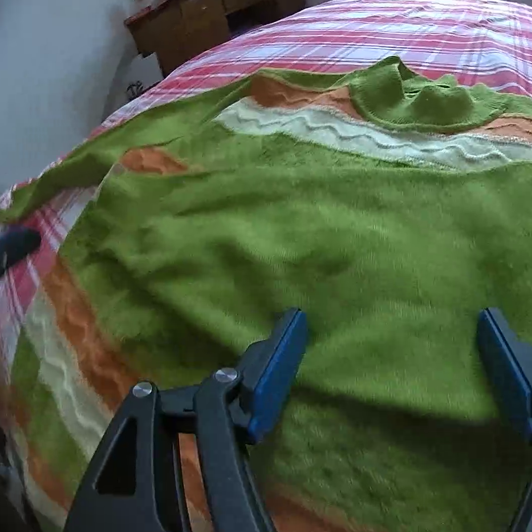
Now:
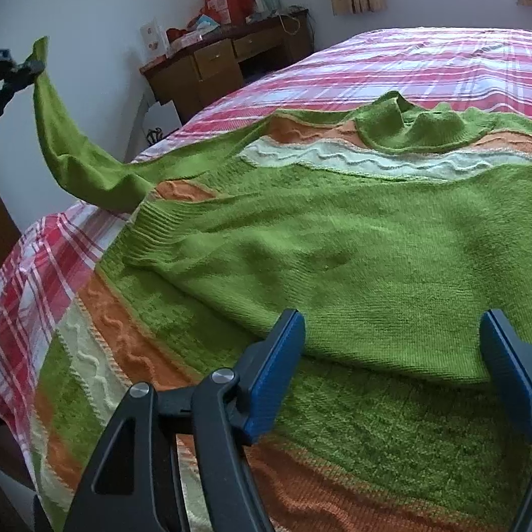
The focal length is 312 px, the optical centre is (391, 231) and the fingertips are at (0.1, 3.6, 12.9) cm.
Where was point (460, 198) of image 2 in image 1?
[473, 196]
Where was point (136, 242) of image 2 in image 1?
[99, 225]
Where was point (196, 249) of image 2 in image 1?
[164, 241]
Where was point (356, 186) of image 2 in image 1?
[350, 169]
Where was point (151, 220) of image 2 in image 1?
[115, 199]
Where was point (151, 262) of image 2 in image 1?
[114, 252]
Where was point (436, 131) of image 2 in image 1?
[443, 107]
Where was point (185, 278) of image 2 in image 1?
[152, 280]
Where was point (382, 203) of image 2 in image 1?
[382, 195]
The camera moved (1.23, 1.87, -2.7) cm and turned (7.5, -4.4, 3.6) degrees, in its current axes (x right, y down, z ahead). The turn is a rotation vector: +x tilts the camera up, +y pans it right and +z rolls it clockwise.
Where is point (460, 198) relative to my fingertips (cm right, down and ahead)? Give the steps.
Same point in image 1: (473, 196)
Lens distortion: small
With the camera's turn undone = (473, 196) rotated by (-7.5, 4.4, -3.6) degrees = (497, 231)
Parallax in x = 497 - 460 = 37 px
Pixels from centre = 497 - 391 = 106 px
Depth = (focal length * move right - pixels from centre * move ahead) / parallax = (312 * 1.23 - 106 * (-2.7)) / 37 = (383.76 - (-286.2)) / 37 = 669.96 / 37 = 18.1 cm
Right of the camera = (x - centre x) * depth / focal length = (460 - 391) * 18.1 / 312 = 4.0 cm
Down from the camera = (y - centre y) * depth / focal length = (198 - 231) * 18.1 / 312 = -1.9 cm
From the fingertips = (right, down, depth) - fingertips = (4.0, -1.9, 18.1) - (0.1, 3.6, 12.9) = (3.9, -5.5, 5.2) cm
Between the fingers? no
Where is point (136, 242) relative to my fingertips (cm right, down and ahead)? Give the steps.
Same point in image 1: (99, 225)
Lens distortion: significant, but it mostly cancels in the depth
With the camera's turn undone = (99, 225) rotated by (-7.5, 4.4, -3.6) degrees = (140, 282)
Parallax in y = 282 - 242 = 40 px
Pixels from centre = 282 - 231 = 51 px
Depth = (focal length * move down - pixels from centre * move ahead) / parallax = (312 * 1.87 - 51 * (-2.7)) / 40 = (583.44 - (-137.7)) / 40 = 721.14 / 40 = 18.0 cm
Right of the camera ~ -19.7 cm
Down from the camera ~ 0.8 cm
From the fingertips = (right, down, depth) - fingertips = (-19.7, 0.8, 18.0) - (0.1, 3.6, 12.9) = (-19.8, -2.8, 5.1) cm
Between the fingers? no
